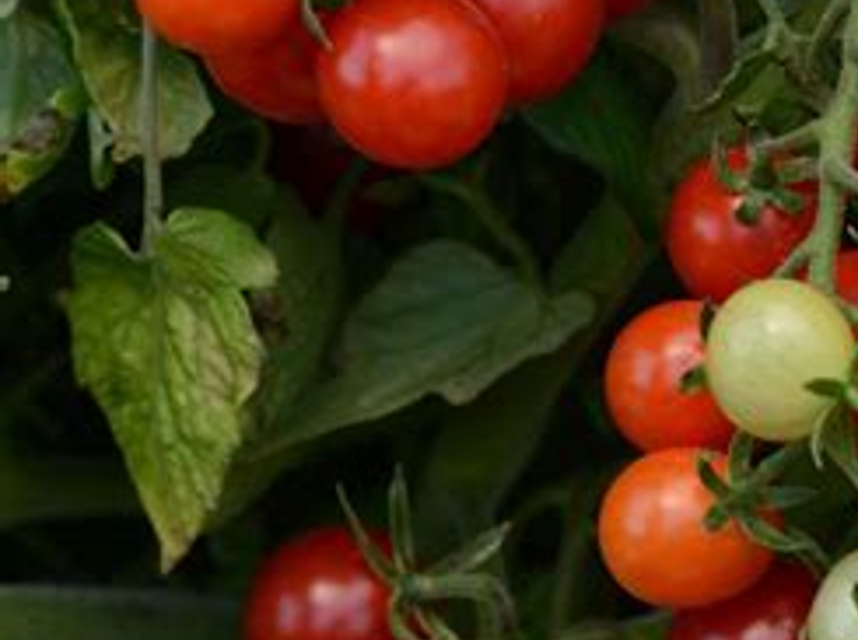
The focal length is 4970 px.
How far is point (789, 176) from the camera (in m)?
0.60
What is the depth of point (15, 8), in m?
0.65
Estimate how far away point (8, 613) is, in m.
0.70
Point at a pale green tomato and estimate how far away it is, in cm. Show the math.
Location: (775, 358)
Edge pixels: (751, 435), (800, 285)
Size in the image = sqrt((800 - 751)**2 + (435 - 285)**2) = 158 px
Physical size ~ 1.8 cm
Distance from the camera = focal length * physical size / size in the image = 4970 * 1.8 / 158 = 56.6 cm
